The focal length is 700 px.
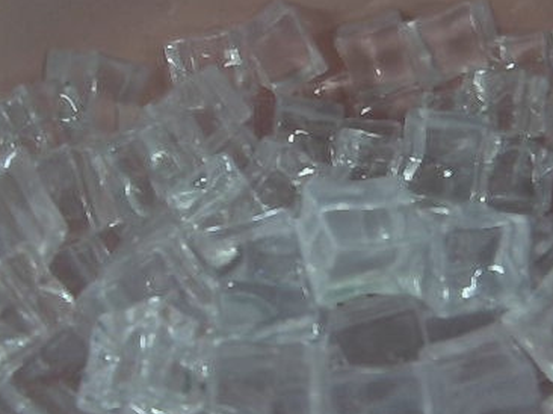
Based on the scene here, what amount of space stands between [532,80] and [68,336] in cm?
14.5

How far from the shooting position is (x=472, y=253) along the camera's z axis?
16.2 cm

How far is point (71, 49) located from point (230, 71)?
0.152 feet

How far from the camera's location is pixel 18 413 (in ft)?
0.458

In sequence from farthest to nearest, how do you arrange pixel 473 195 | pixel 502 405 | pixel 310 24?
pixel 310 24
pixel 473 195
pixel 502 405

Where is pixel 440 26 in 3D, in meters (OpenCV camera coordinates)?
(0.052, -0.057, 0.219)

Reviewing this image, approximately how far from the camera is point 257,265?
0.164m

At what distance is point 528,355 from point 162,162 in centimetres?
10.3

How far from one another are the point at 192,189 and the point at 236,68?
0.050 meters

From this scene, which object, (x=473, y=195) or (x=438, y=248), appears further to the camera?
(x=473, y=195)

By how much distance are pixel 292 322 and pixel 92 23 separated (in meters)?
0.108

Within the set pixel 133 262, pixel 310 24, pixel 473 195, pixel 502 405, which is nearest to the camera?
pixel 502 405

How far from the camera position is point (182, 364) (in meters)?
0.149

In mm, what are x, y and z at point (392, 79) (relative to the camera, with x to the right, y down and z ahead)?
(36, -40, 218)

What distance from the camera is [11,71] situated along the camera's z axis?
0.609 ft

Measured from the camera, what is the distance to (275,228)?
166mm

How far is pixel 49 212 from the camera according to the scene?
0.548 feet

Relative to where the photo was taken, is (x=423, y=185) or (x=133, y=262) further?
(x=423, y=185)

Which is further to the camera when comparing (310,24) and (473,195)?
(310,24)

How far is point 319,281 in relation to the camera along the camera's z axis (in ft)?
0.515

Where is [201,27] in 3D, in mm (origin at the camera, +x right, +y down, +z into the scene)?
(-24, -58, 226)

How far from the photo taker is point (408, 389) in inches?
5.72

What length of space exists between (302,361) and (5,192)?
0.078 metres
